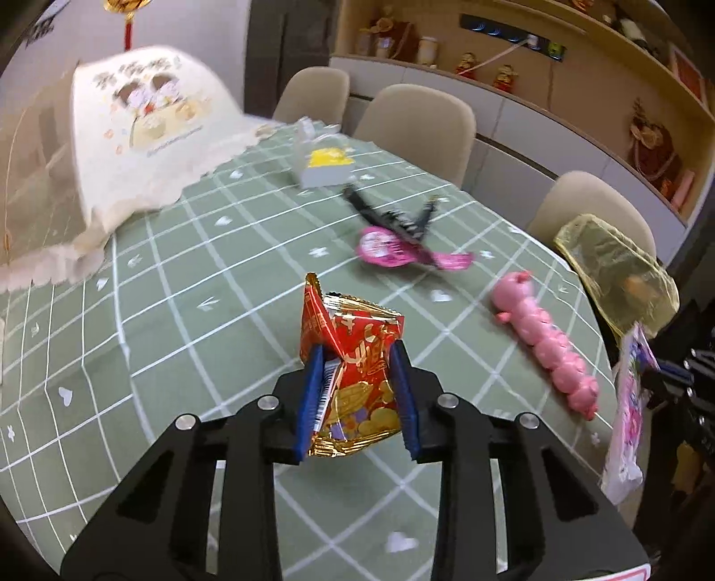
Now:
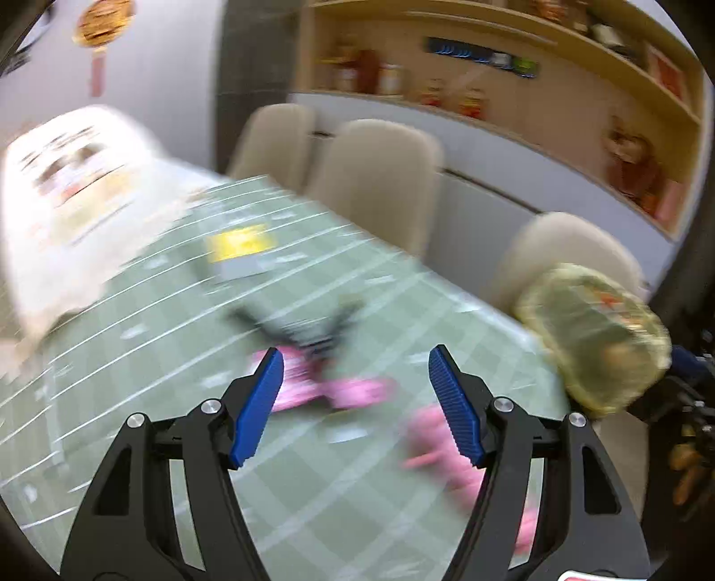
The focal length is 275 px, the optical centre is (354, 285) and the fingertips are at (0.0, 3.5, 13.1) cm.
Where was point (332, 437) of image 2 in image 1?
[428, 294]
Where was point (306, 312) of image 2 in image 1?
[397, 207]
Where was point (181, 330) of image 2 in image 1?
[271, 220]
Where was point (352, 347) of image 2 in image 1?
[433, 236]
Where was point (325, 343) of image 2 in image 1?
[414, 228]
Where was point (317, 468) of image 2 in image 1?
[424, 313]
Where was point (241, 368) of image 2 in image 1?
[336, 246]
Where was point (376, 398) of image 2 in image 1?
[462, 266]
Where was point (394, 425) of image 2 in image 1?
[475, 292]
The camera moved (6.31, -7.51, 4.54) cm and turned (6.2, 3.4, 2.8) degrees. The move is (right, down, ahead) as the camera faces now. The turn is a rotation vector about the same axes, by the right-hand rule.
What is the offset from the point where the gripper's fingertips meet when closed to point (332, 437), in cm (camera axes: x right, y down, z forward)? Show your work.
Match in image 1: (428, 294)
Lens distortion: too large to triangulate
Depth by eye ≈ 17.0 cm
Right of the camera ≈ -1.6 cm
Down from the camera ≈ 10.6 cm
From the fingertips = (right, down, depth) − fingertips = (-1.6, 10.6, 17.0) − (0.0, 3.5, 13.1) = (-1.6, 7.1, 3.9) cm
If I closed now, would that point be between the fingertips? no
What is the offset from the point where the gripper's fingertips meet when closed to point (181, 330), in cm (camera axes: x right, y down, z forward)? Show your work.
Match in image 1: (271, 220)
Lens distortion: too large to triangulate
Depth by eye ≈ 21.3 cm
Right of the camera ≈ -15.9 cm
Down from the camera ≈ 4.1 cm
From the fingertips = (right, down, depth) − fingertips = (-15.9, 4.1, 21.3) − (0.0, 3.5, 13.1) = (-15.9, 0.6, 8.2) cm
If I closed now, would that point be between the fingertips? no
